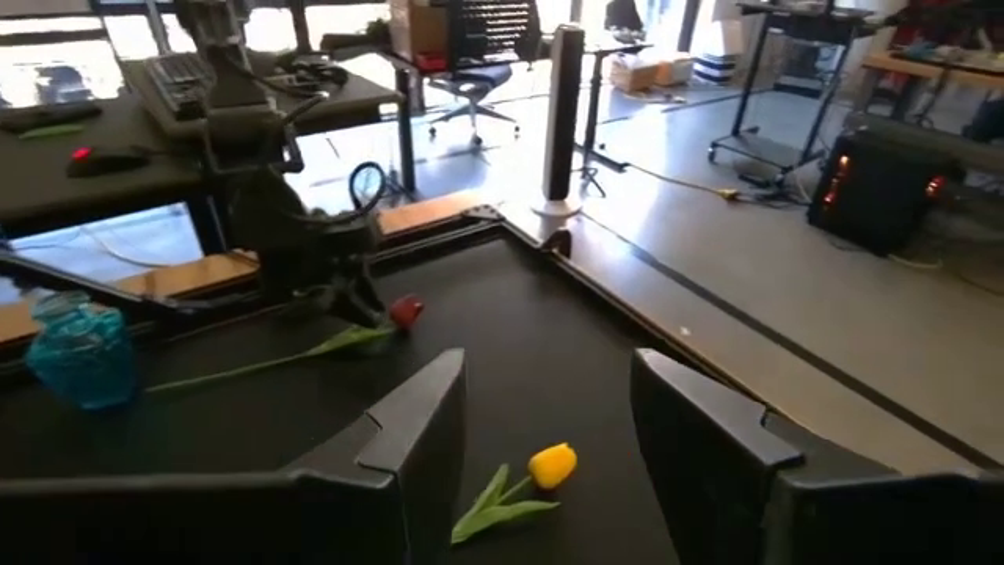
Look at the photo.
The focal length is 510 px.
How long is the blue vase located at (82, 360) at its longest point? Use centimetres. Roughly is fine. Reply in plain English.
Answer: 12 cm or so.
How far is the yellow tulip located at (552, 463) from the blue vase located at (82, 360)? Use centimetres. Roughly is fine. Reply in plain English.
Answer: Roughly 49 cm.
